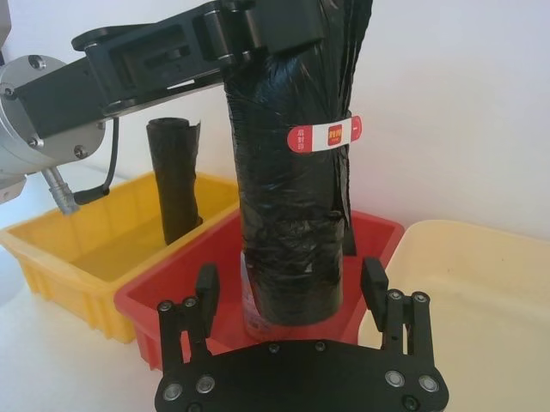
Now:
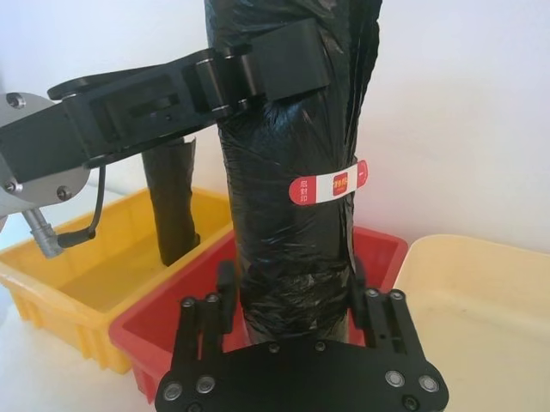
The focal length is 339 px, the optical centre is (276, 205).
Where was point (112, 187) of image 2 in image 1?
[118, 174]
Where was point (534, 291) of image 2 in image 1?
[525, 275]
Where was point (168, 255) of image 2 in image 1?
[170, 234]
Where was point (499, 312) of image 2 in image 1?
[491, 295]
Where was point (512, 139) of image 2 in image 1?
[508, 126]
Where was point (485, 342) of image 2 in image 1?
[476, 323]
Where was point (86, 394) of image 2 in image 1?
[92, 360]
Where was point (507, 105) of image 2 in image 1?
[504, 92]
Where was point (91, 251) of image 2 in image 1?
[98, 228]
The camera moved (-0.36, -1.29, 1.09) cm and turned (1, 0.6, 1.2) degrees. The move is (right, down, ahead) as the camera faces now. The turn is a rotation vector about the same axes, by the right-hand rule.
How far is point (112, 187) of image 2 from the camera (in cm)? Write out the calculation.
Match in image 1: (118, 174)
Lens distortion: small
Without the rotation = (118, 174) rotated by (-1, -0.6, -1.2) degrees = (113, 183)
Parallax in y = 183 − 187 = -4 px, too small to triangulate
Depth ≈ 62.4 cm
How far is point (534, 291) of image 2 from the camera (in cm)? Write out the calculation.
Match in image 1: (525, 275)
Lens distortion: small
Without the rotation = (525, 275) rotated by (-1, -0.6, -1.2) degrees = (522, 275)
Parallax in y = 275 − 291 = -16 px
Pixels from centre = 275 − 205 = 70 px
Depth = (focal length × move down − pixels from centre × move ahead) ÷ parallax = (339 × (-1.29) − 70 × 1.09) ÷ (-16) = (-437.31 − 76.3) ÷ (-16) = -513.61 ÷ (-16) = 32.1 cm
